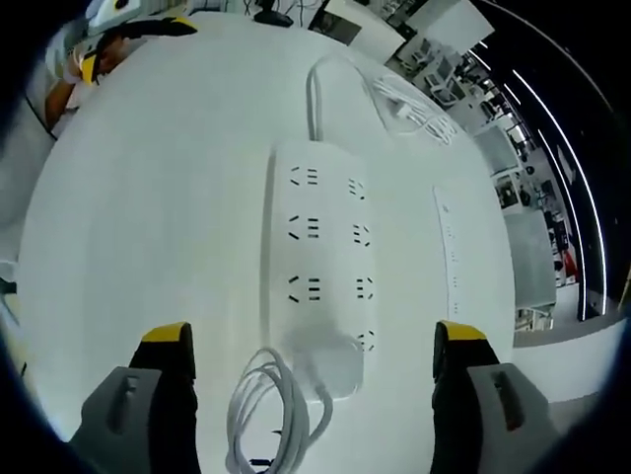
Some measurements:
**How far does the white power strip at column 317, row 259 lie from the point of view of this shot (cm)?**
14.3

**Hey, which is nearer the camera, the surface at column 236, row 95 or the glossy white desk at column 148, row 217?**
glossy white desk at column 148, row 217

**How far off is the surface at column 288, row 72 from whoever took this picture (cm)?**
23.7

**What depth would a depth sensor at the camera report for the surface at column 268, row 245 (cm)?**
16.1

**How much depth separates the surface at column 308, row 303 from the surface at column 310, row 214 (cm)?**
2.0

